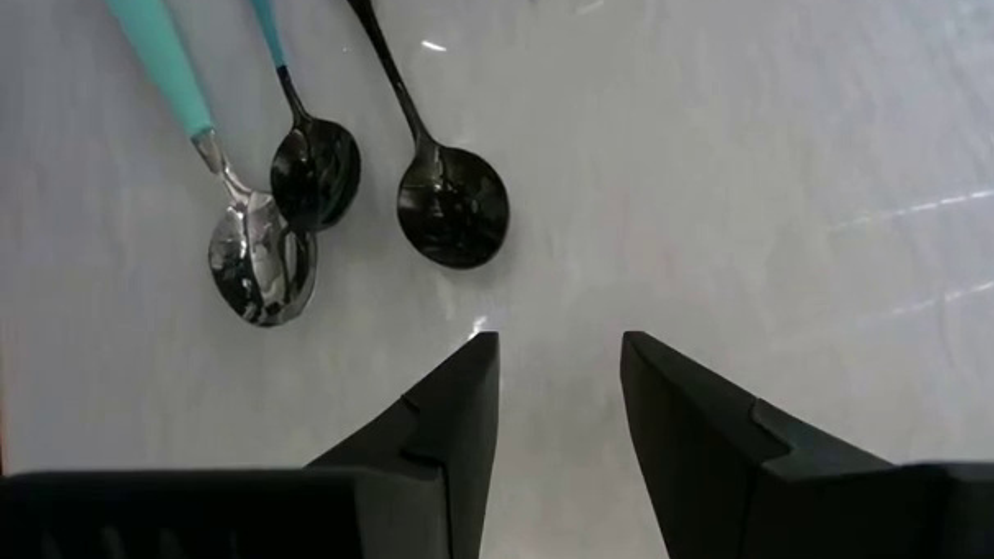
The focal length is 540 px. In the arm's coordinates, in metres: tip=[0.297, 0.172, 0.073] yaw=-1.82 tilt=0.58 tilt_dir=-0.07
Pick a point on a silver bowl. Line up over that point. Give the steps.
Silver bowl: pixel (251, 263)
Where the gripper would land: (579, 371)
Error right in the image ≈ -0.106 m
Error up in the image ≈ 0.034 m
Image right, in the arm's axes = (cos(yaw), sin(yaw)) = (cos(-1.82), sin(-1.82)) = (-0.247, -0.969)
Image up, in the arm's axes = (-sin(yaw), cos(yaw)) = (0.969, -0.247)
Move = error right × image right + error up × image up = -0.106 × (-0.247, -0.969) + 0.034 × (0.969, -0.247) = (0.059, 0.094) m
New position = tip + move = (0.297, 0.172) + (0.059, 0.094) = (0.356, 0.266) m
Length of the move = √(0.059² + 0.094²) = 0.111 m
Lined up to begin with (within 0.02 m)? 0.111 ≥ 0.02, so no
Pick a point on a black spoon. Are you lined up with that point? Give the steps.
Black spoon: pixel (314, 166)
Where the gripper would land: (579, 371)
Error right in the image ≈ -0.090 m
Error up in the image ≈ 0.068 m
Image right, in the arm's axes = (cos(yaw), sin(yaw)) = (cos(-1.82), sin(-1.82)) = (-0.247, -0.969)
Image up, in the arm's axes = (-sin(yaw), cos(yaw)) = (0.969, -0.247)
Move = error right × image right + error up × image up = -0.090 × (-0.247, -0.969) + 0.068 × (0.969, -0.247) = (0.088, 0.070) m
New position = tip + move = (0.297, 0.172) + (0.088, 0.070) = (0.385, 0.242) m
Length of the move = √(0.088² + 0.070²) = 0.112 m
Lined up (within 0.02 m)? 0.112 ≥ 0.02, so no
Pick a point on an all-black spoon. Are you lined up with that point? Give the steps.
All-black spoon: pixel (446, 199)
Where the gripper would land: (579, 371)
Error right in the image ≈ -0.042 m
Error up in the image ≈ 0.055 m
Image right, in the arm's axes = (cos(yaw), sin(yaw)) = (cos(-1.82), sin(-1.82)) = (-0.247, -0.969)
Image up, in the arm's axes = (-sin(yaw), cos(yaw)) = (0.969, -0.247)
Move = error right × image right + error up × image up = -0.042 × (-0.247, -0.969) + 0.055 × (0.969, -0.247) = (0.064, 0.027) m
New position = tip + move = (0.297, 0.172) + (0.064, 0.027) = (0.361, 0.199) m
Length of the move = √(0.064² + 0.027²) = 0.069 m
Lined up (within 0.02 m)? 0.069 ≥ 0.02, so no
